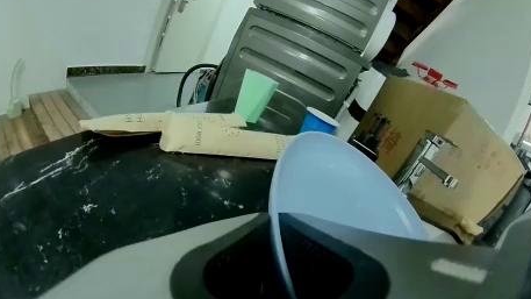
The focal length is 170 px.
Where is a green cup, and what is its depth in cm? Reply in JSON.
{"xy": [257, 98], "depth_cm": 32.1}
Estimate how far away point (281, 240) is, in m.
0.095
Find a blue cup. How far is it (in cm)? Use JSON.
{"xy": [318, 120], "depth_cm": 31.7}
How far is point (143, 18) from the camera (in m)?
1.394
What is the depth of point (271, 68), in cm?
66.1
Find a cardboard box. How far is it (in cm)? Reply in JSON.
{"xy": [430, 125], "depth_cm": 39.8}
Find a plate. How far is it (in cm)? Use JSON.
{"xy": [343, 184], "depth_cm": 19.2}
